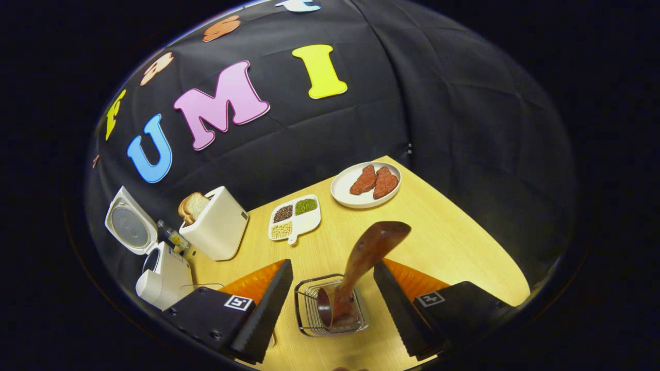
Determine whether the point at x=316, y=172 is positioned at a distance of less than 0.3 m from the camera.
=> nope
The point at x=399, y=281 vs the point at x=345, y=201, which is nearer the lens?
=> point at x=399, y=281
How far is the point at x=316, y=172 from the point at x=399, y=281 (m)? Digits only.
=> 0.610
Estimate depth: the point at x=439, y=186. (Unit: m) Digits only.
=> 0.715
